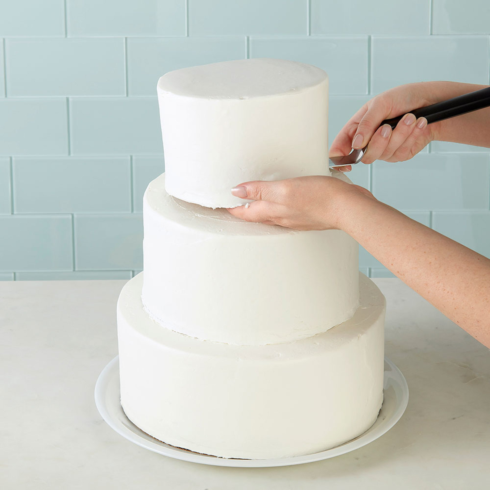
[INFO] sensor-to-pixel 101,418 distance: 1.065 m
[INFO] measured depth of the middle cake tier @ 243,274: 0.958 m
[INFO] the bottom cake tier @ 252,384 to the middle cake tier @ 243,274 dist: 0.106 m
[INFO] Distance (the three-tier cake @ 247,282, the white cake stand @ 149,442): 0.189 m
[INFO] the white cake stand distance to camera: 0.997 m
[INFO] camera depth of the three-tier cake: 0.961 m
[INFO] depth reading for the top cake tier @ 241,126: 0.940 m
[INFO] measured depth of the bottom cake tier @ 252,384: 0.965 m
